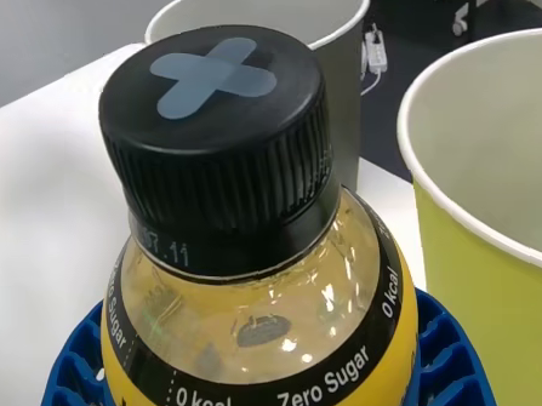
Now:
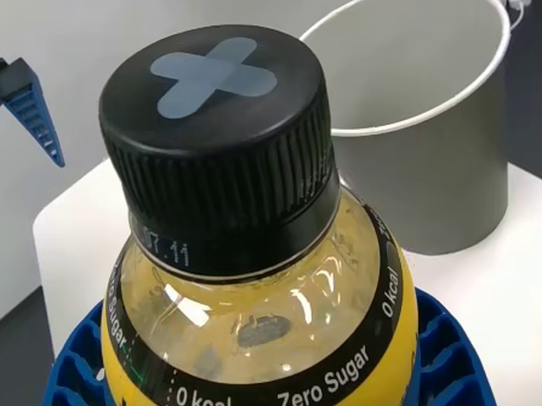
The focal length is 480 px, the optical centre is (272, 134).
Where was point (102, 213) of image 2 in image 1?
out of view
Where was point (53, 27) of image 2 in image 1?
out of view
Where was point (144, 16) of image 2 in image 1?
[10, 20]
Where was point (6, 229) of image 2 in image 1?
out of view
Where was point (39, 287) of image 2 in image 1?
out of view
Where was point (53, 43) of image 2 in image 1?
out of view
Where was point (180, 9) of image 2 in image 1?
[52, 20]
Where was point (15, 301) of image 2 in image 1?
out of view
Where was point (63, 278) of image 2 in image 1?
out of view
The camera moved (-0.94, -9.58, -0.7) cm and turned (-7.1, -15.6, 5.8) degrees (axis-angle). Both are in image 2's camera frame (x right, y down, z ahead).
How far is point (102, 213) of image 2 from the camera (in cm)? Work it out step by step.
In image 1: out of view, so can't triangulate
Depth ≈ 84.6 cm
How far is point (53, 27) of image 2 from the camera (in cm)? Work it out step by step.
In image 1: out of view, so can't triangulate
Depth ≈ 158.9 cm
